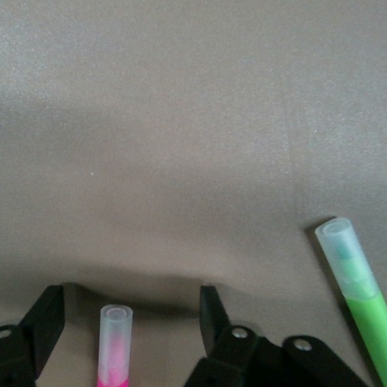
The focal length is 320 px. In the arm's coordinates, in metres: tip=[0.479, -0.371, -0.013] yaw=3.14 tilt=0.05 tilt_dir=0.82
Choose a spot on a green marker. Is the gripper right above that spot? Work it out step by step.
Green marker: at (369, 308)
Going straight down, the gripper lands at: (131, 313)
Error right in the picture ≈ 0.112 m
Error up in the picture ≈ 0.008 m
Picture right, in the arm's axes = (cos(yaw), sin(yaw)) = (cos(3.14), sin(3.14)) = (-1.000, 0.002)
Picture up, in the arm's axes = (-sin(yaw), cos(yaw)) = (-0.002, -1.000)
Move = error right · picture right + error up · picture up = 0.112 · (-1.000, 0.002) + 0.008 · (-0.002, -1.000) = (-0.112, -0.008) m
Goal = tip + move = (0.479, -0.371) + (-0.112, -0.008) = (0.367, -0.379) m
Length of the move = √((-0.112)² + (-0.008)²) = 0.112 m
Lined up (within 0.02 m)? 0.112 ≥ 0.02, so no
